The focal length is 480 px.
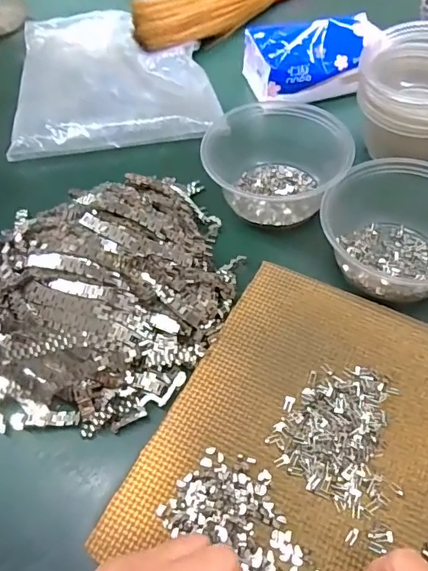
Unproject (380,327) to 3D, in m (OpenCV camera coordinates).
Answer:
(0.135, 0.035, 0.384)

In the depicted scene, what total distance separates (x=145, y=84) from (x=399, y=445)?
0.477 meters

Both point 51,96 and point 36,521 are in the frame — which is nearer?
point 36,521

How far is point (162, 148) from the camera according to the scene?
21.63 inches

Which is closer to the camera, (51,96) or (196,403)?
(196,403)

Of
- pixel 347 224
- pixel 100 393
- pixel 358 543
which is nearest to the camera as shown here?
pixel 358 543

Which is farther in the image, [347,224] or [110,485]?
[347,224]

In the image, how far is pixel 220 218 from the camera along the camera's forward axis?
0.472 meters

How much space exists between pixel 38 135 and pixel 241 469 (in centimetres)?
40.7

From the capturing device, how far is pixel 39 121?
53.8cm

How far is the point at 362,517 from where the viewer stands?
29.9 cm

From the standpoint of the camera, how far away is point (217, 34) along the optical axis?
2.107 ft

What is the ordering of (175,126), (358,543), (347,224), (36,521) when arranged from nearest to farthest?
(358,543) < (36,521) < (347,224) < (175,126)

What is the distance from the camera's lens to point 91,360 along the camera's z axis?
35.6 cm

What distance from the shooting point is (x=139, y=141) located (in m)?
0.544

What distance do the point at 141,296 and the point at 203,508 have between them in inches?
6.32

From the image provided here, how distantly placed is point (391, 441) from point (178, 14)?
1.814 feet

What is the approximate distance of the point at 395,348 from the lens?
0.373 m

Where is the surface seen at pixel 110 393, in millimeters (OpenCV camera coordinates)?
(-78, 81, 361)

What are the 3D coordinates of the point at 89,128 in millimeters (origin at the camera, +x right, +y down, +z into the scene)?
(-134, -170, 539)

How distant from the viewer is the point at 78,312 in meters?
0.361

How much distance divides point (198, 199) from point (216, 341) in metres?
0.167

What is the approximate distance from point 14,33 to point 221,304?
21.35 inches
